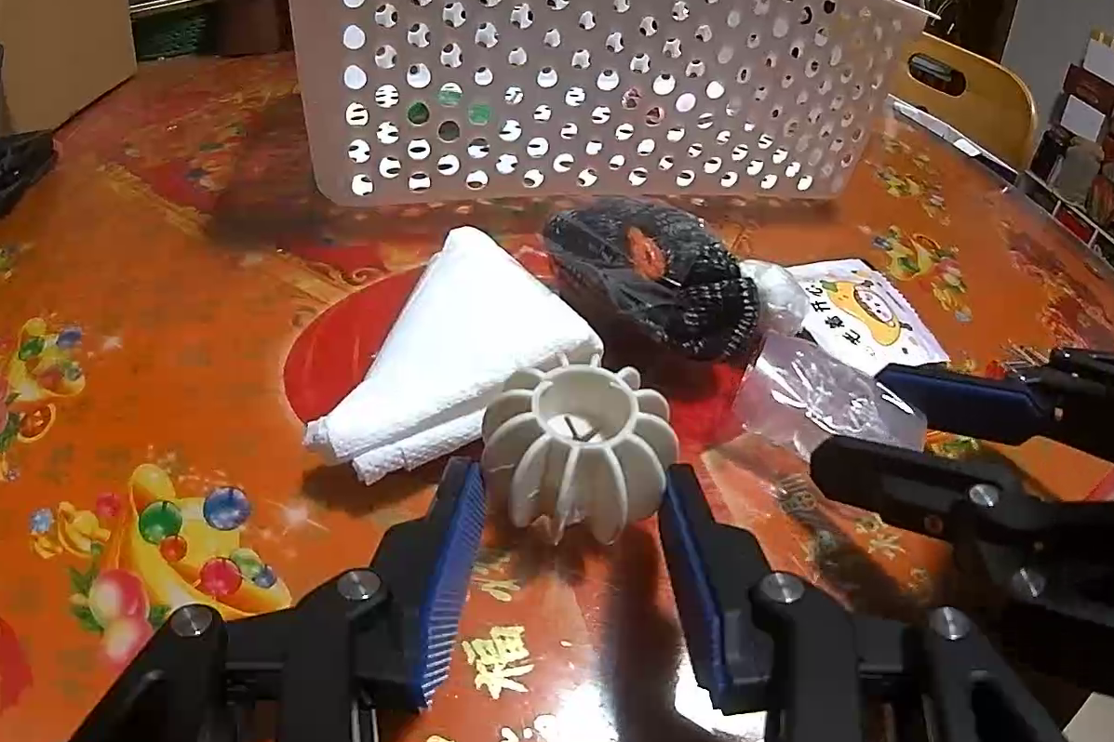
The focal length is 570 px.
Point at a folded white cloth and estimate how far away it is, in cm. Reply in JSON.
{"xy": [455, 357], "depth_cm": 13.8}
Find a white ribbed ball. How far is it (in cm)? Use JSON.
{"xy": [578, 452], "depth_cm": 10.5}
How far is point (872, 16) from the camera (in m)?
0.200
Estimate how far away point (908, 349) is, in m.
0.189
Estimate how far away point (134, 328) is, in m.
0.164
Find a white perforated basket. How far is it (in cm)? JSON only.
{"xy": [585, 69], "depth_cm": 19.5}
